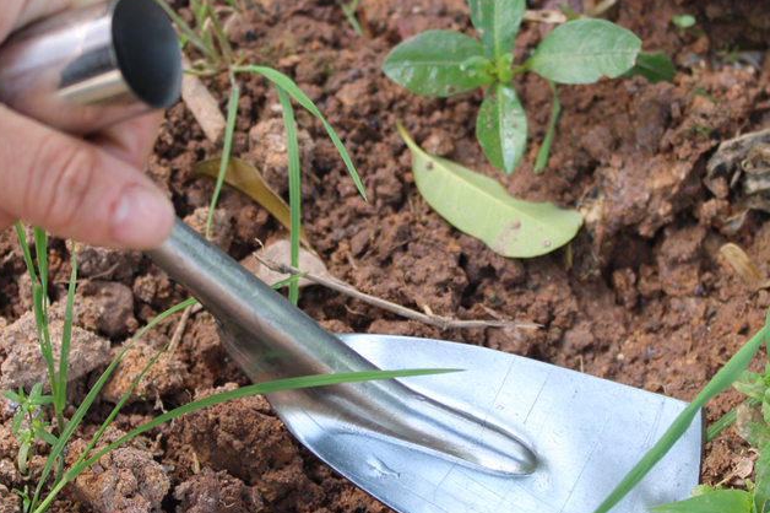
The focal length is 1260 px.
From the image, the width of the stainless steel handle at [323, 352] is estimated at 3.0 cm.
